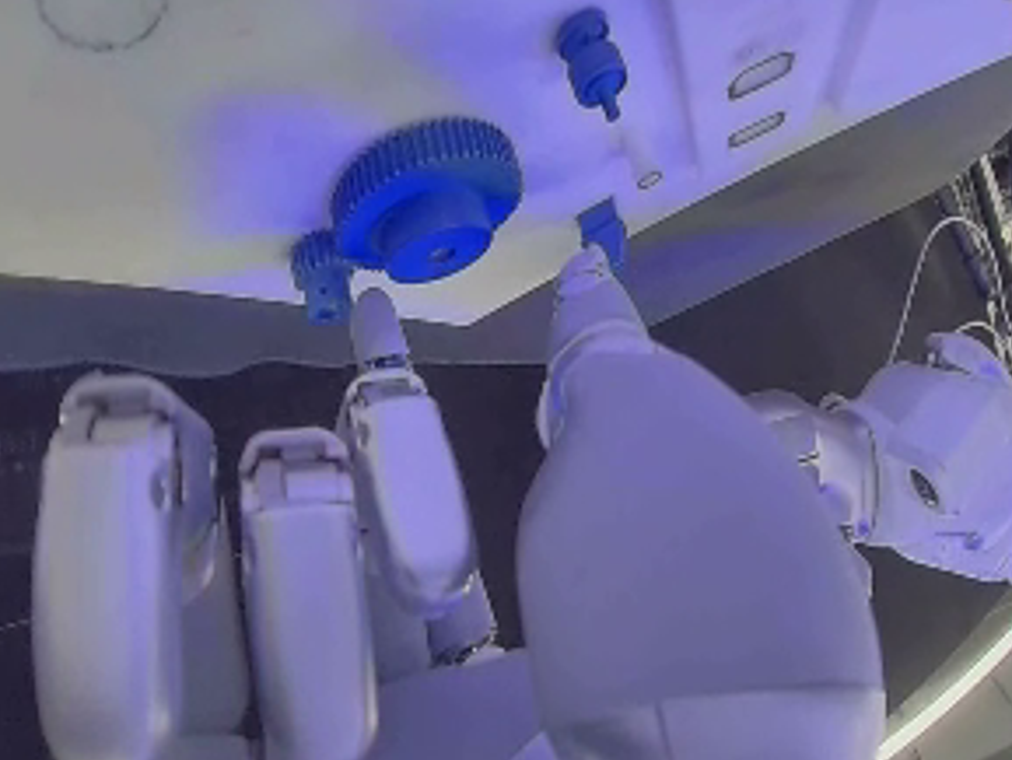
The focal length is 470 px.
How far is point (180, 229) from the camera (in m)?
0.116
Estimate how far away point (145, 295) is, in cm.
13.7
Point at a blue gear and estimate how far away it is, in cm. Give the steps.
Location: (421, 204)
Edges: (427, 124), (427, 278)
Size in the image = 278 - 124 = 154 px
Physical size ≈ 4.3 cm
Depth = focal length · physical size / size in the image = 470 · 4.3 / 154 = 13.1 cm
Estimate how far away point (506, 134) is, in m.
0.140
